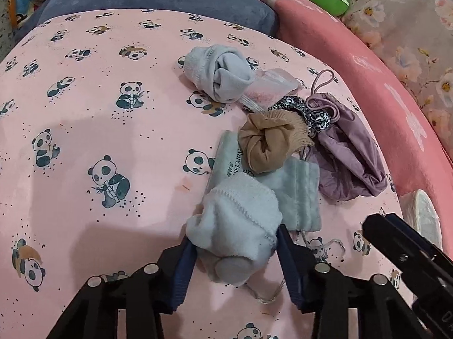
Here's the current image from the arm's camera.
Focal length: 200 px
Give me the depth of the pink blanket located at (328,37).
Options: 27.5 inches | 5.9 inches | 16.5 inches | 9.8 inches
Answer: 16.5 inches
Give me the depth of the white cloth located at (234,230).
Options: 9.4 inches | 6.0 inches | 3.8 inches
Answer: 3.8 inches
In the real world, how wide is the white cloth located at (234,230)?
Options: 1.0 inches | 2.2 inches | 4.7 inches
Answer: 2.2 inches
